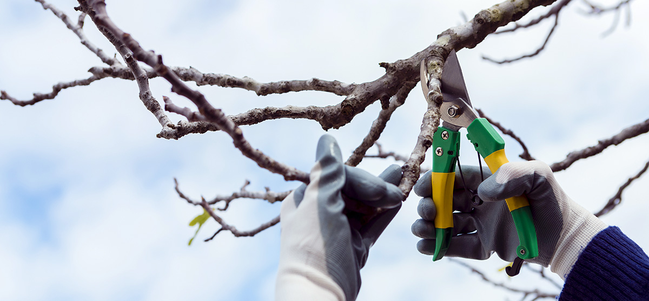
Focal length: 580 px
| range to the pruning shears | 50.6 centimetres. |
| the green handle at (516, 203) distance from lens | 49.8 centimetres. |
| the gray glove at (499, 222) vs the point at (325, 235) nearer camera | The point at (325, 235). |
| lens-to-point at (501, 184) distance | 47.6 centimetres. |
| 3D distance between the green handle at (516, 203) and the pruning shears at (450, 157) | 6.7 centimetres. |
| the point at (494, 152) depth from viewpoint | 50.1 centimetres. |
